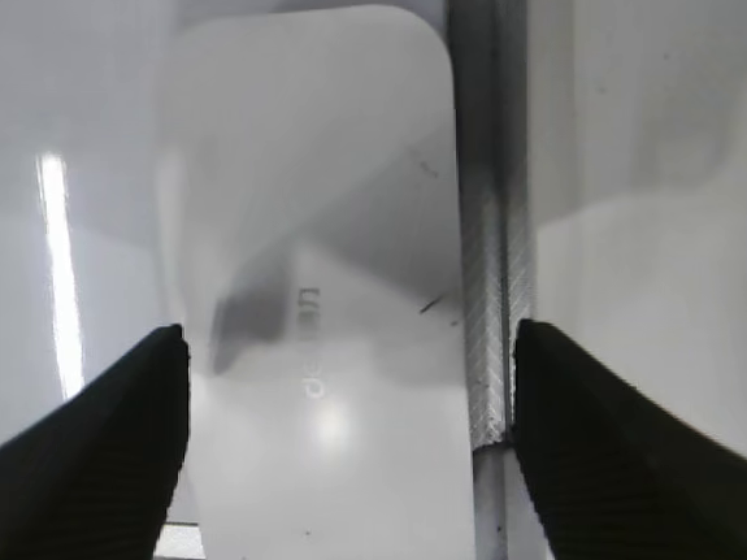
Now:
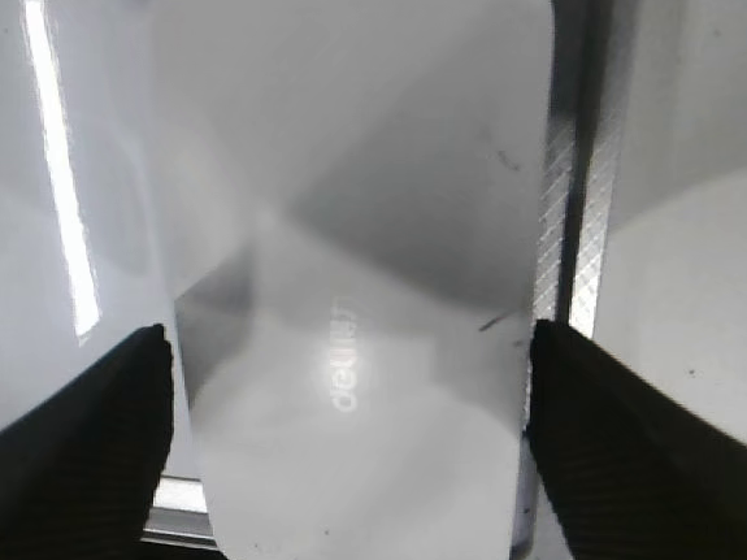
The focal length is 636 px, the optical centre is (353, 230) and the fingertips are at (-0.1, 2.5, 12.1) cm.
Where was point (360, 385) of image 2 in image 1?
[326, 376]
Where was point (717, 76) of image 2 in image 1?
[606, 111]
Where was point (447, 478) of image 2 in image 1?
[408, 462]
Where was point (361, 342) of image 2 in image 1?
[324, 331]
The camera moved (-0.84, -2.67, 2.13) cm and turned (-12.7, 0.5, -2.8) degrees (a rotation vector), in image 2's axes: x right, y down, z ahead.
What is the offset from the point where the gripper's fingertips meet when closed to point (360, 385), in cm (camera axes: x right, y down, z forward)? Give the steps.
Match in image 1: (326, 376)
Lens distortion: small
Without the rotation = (326, 376) rotated by (12.7, -0.5, 2.8) degrees = (318, 231)
Parallax in y = 231 - 385 = -154 px
Pixels from centre = 231 - 230 = 1 px
Depth = (focal length * move down - pixels from centre * move ahead) / parallax = (636 * (-2.67) - 1 * 2.13) / (-154) = (-1698.12 - 2.13) / (-154) = -1700.25 / (-154) = 11.0 cm
Right of the camera = (x - centre x) * depth / focal length = (360 - 353) * 11.0 / 636 = 0.1 cm
Down from the camera = (y - centre y) * depth / focal length = (385 - 230) * 11.0 / 636 = 2.7 cm
From the fingertips = (right, down, depth) - fingertips = (0.1, 2.7, 11.0) - (-0.1, 2.5, 12.1) = (0.2, 0.2, -1.1) cm
If I closed now, would that point be between the fingertips? yes
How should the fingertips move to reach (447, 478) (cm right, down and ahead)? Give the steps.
Match in image 1: (408, 462)
Lens distortion: small
Without the rotation = (408, 462) rotated by (12.7, -0.5, 2.8) degrees = (392, 314)
Parallax in y = 314 - 478 = -164 px
Pixels from centre = 314 - 230 = 84 px
Depth = (focal length * move down - pixels from centre * move ahead) / parallax = (636 * (-2.67) - 84 * 2.13) / (-164) = (-1698.12 - 178.92) / (-164) = -1877.04 / (-164) = 11.4 cm
Right of the camera = (x - centre x) * depth / focal length = (447 - 353) * 11.4 / 636 = 1.7 cm
Down from the camera = (y - centre y) * depth / focal length = (478 - 230) * 11.4 / 636 = 4.4 cm
From the fingertips = (right, down, depth) - fingertips = (1.7, 4.4, 11.4) - (-0.1, 2.5, 12.1) = (1.8, 1.9, -0.7) cm
If I closed now, would that point be between the fingertips? maybe
